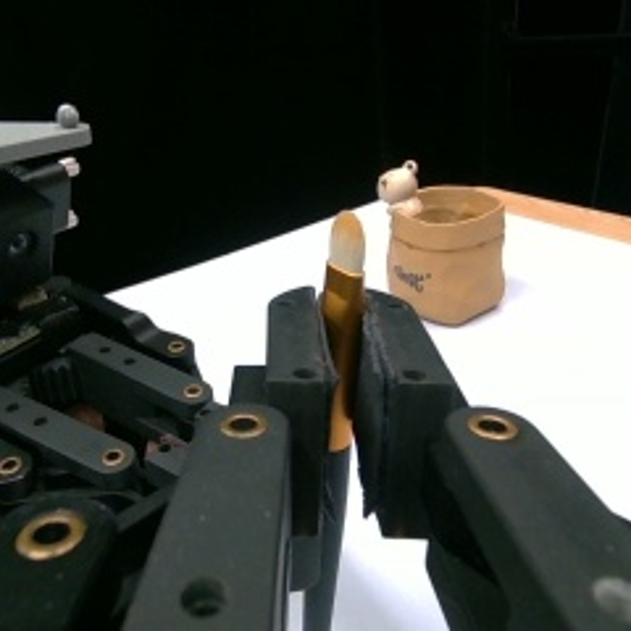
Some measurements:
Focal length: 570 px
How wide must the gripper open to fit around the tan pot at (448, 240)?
7.6 centimetres
